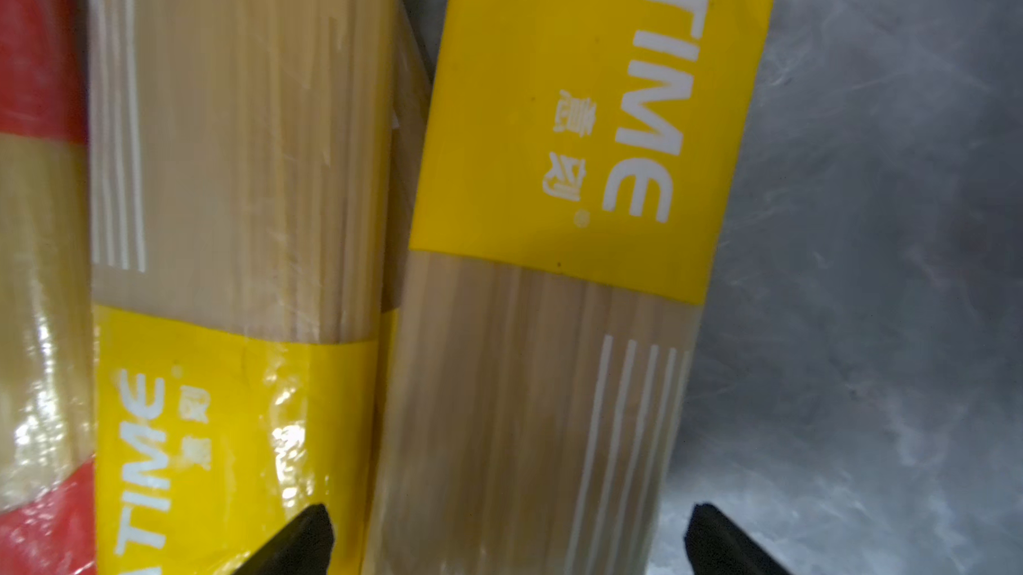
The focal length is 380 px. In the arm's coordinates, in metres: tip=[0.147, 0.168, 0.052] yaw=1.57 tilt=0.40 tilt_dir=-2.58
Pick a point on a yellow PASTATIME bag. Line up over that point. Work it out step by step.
Yellow PASTATIME bag: pixel (232, 418)
Spot straight below the gripper: (502, 522)
Error right in the picture: about -0.072 m
Error up in the picture: about 0.022 m
Picture right, in the arm's axes = (cos(yaw), sin(yaw)) = (cos(1.57), sin(1.57)) = (0.001, 1.000)
Picture up, in the arm's axes = (-sin(yaw), cos(yaw)) = (-1.000, 0.001)
Move = error right * picture right + error up * picture up = -0.072 * (0.001, 1.000) + 0.022 * (-1.000, 0.001) = (-0.022, -0.072) m
Target = tip + move = (0.147, 0.168) + (-0.022, -0.072) = (0.125, 0.096) m
Distance to move = sqrt((-0.022)^2 + (-0.072)^2) = 0.075 m
Lined up before the move (within 0.02 m)? 0.075 >= 0.02, so no
